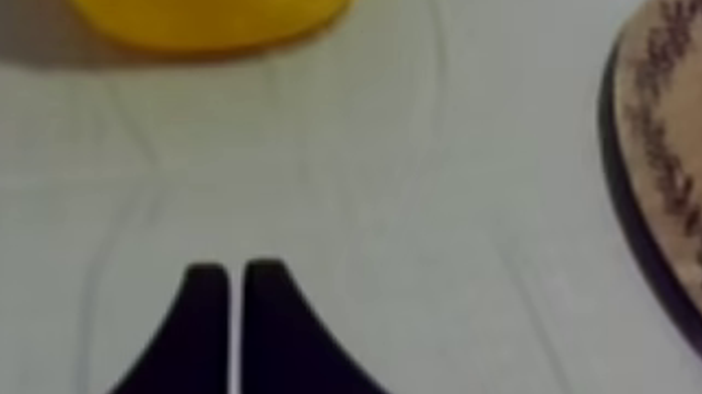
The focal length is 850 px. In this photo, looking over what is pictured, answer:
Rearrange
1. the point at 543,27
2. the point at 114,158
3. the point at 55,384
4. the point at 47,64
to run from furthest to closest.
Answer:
the point at 543,27, the point at 47,64, the point at 114,158, the point at 55,384

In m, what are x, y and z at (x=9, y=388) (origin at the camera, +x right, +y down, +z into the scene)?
(-0.124, 0.073, 0.290)

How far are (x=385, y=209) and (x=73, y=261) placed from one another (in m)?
0.131

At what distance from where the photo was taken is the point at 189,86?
15.43 inches

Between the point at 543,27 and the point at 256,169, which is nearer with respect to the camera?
the point at 256,169

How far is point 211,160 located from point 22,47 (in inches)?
4.97

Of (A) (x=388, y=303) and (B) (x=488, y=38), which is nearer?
(A) (x=388, y=303)

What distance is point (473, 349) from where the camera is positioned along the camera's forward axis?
316mm

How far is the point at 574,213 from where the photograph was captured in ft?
1.183

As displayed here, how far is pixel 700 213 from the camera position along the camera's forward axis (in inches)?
13.85

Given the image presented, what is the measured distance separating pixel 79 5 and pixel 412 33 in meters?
0.167

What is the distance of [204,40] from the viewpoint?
1.264ft

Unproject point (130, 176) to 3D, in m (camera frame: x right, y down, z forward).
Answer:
(-0.095, -0.009, 0.356)

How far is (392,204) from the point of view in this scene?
0.358m

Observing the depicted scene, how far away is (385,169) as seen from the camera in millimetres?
369

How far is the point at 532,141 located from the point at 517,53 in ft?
0.192

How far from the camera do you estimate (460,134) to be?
1.263 ft

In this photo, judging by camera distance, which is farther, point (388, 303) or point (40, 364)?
point (388, 303)

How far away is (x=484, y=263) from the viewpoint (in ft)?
1.122

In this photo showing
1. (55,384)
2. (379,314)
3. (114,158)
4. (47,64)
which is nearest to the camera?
(55,384)

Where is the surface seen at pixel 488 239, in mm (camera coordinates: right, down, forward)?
(57, 18, 350)

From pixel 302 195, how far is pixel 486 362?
10.5 centimetres

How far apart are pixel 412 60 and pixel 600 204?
0.118 meters
